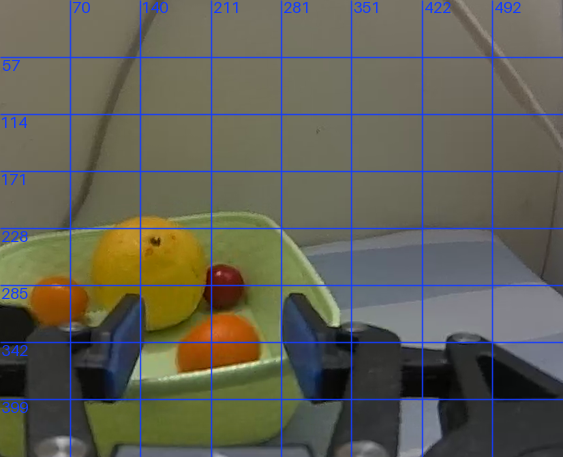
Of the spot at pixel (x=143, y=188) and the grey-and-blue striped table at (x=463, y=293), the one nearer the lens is the grey-and-blue striped table at (x=463, y=293).
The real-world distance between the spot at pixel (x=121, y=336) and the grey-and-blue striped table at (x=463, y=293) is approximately 9.4 inches.
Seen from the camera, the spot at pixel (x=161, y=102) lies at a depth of 13.1 inches.
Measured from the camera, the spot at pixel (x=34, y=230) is 14.2 inches away.
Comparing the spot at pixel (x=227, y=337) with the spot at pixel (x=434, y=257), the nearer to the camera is the spot at pixel (x=227, y=337).
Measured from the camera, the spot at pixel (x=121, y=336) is 4.2 inches away.
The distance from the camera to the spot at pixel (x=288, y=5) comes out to 12.4 inches.
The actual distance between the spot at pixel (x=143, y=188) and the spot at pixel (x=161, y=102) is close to 2.5 inches.
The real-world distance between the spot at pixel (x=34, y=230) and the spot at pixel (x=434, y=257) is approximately 11.7 inches.
